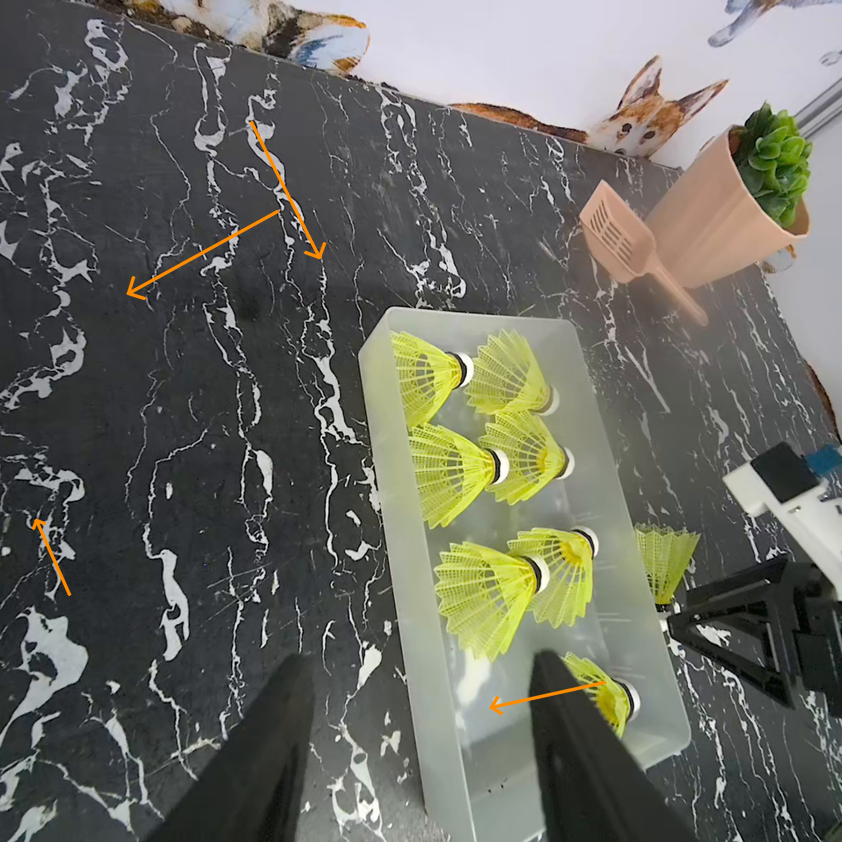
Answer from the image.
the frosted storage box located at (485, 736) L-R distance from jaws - Right by 39 millimeters.
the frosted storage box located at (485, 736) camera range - 302 millimeters.
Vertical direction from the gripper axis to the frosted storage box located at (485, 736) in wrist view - Down.
